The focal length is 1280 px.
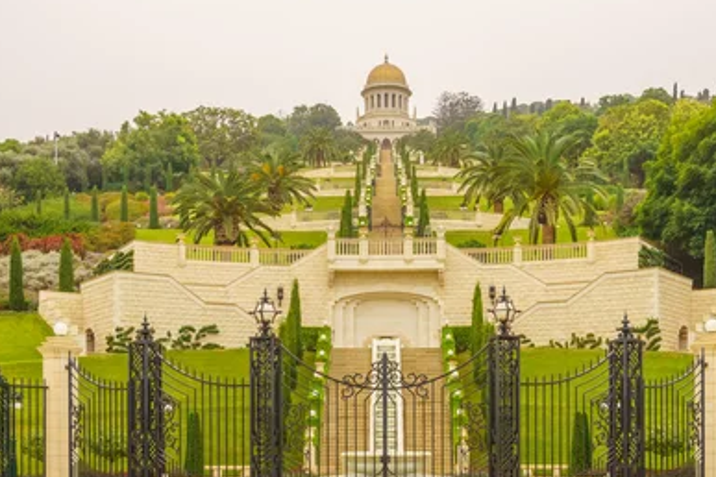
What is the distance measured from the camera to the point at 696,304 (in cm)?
4753

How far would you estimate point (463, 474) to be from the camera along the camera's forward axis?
93.7ft

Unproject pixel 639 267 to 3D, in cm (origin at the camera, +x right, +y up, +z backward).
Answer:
(1060, -108, -4811)

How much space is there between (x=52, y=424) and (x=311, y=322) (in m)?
28.7

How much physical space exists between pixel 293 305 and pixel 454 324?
10113 mm

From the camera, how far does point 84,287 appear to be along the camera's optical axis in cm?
4855

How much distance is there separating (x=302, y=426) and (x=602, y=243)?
23727mm

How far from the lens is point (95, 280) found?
47.8 metres

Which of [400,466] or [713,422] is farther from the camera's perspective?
[400,466]

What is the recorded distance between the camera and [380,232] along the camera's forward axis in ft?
201

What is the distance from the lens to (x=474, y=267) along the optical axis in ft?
162

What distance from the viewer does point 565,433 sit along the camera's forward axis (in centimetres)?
3457

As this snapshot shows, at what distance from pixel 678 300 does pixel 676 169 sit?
10.8 m

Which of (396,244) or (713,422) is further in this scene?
(396,244)

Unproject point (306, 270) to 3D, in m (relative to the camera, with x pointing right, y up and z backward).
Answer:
(-1.99, -1.25, -49.56)

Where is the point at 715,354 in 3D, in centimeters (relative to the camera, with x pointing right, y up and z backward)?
(582, -188, -2077)

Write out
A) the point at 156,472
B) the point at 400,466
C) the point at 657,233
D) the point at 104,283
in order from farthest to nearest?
the point at 657,233
the point at 104,283
the point at 400,466
the point at 156,472

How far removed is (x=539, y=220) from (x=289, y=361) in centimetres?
1948

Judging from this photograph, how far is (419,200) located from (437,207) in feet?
20.7

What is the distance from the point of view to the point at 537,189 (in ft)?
168

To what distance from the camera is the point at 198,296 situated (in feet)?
158

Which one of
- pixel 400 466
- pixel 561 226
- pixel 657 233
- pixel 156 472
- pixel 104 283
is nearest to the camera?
pixel 156 472
